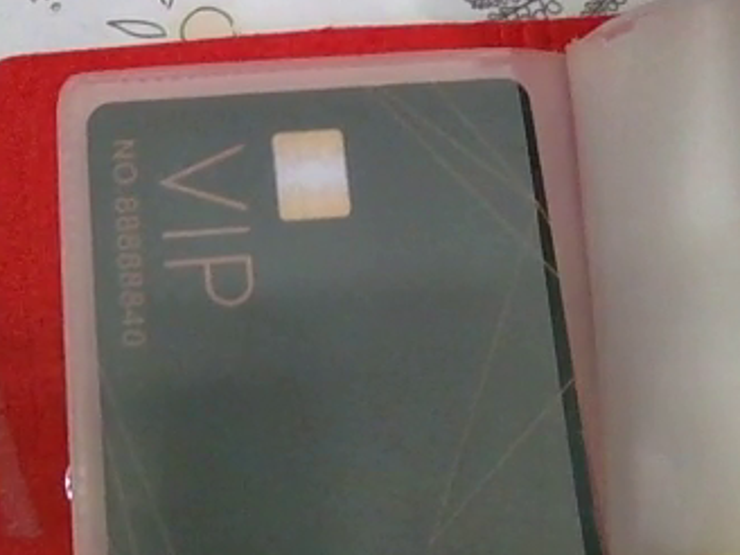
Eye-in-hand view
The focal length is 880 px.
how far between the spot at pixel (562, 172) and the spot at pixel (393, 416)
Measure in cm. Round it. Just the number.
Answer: 4
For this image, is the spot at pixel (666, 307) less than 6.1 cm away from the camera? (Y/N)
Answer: N
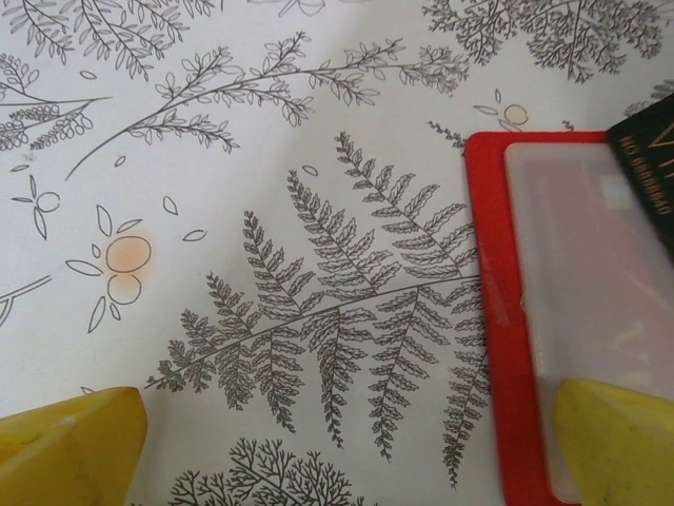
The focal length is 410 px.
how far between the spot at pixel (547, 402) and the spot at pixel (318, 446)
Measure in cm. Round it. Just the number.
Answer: 6
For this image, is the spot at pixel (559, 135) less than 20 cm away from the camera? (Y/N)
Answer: Y
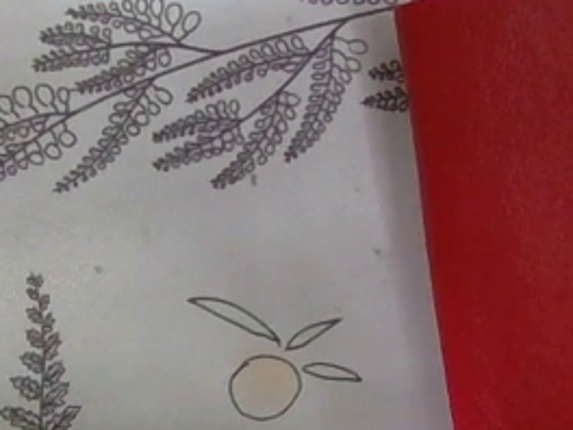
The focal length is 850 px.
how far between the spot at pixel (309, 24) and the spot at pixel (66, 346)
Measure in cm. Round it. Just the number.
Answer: 5
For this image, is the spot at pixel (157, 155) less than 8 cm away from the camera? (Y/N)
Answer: N
